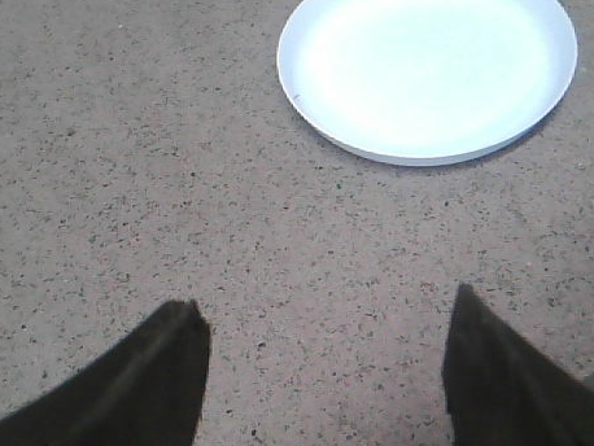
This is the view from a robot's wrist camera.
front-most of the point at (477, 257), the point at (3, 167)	The point at (477, 257).
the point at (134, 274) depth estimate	35 cm.
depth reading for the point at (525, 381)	9 cm.
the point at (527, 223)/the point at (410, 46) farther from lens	The point at (410, 46).
